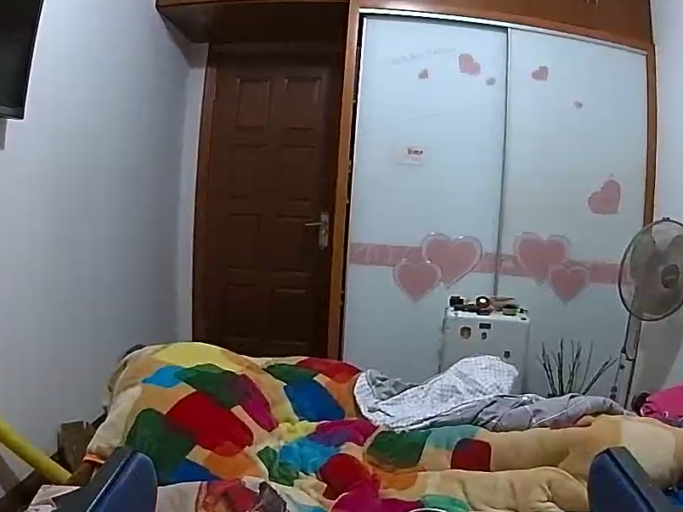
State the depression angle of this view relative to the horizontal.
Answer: Roughly 6°
